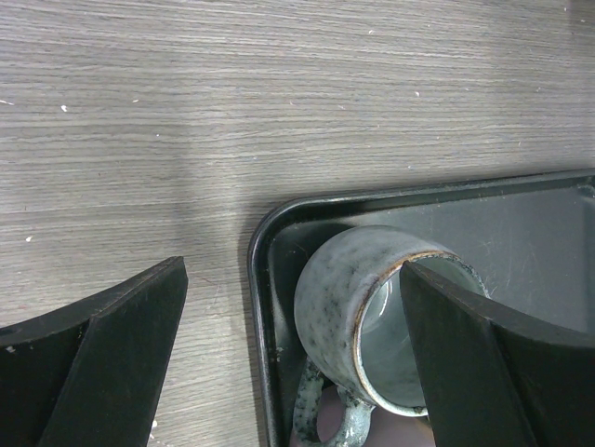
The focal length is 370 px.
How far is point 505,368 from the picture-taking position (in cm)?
7.5

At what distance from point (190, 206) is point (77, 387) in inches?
5.89

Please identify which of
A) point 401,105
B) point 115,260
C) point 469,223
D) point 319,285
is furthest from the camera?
point 469,223

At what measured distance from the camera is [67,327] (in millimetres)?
76

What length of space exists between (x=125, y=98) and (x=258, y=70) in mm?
80

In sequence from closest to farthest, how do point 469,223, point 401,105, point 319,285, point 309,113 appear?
1. point 319,285
2. point 309,113
3. point 401,105
4. point 469,223

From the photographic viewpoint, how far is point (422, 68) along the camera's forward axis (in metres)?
0.260

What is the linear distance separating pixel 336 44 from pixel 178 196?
14.3 cm

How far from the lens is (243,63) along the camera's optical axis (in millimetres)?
222

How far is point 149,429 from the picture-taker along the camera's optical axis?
0.113 m

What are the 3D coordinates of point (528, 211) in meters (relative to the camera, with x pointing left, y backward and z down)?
(-0.191, -0.298, -0.011)

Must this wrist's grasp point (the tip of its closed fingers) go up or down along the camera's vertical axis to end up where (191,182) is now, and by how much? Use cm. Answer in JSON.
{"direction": "up", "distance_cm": 4.2}

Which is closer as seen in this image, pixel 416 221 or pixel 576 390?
pixel 576 390

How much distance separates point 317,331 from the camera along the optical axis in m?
0.179

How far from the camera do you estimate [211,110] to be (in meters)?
0.217

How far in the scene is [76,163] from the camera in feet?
0.647

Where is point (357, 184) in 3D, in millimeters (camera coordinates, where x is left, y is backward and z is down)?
(-41, -250, -28)

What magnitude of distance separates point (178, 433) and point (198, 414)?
16 mm

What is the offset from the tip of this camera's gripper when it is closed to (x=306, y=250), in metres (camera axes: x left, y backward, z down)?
(-0.008, -0.089, 0.000)

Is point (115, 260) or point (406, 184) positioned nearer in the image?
point (115, 260)

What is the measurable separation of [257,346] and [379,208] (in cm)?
12.2

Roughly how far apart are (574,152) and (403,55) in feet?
0.600

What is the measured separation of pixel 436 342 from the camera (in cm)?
11.0

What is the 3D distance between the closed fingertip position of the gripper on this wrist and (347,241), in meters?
0.053

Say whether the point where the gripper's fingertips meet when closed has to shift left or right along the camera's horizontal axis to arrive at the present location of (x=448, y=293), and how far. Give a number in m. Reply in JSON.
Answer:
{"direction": "right", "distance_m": 0.046}

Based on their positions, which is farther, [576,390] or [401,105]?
[401,105]

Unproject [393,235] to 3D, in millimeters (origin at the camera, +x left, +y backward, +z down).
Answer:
(-49, -185, 5)
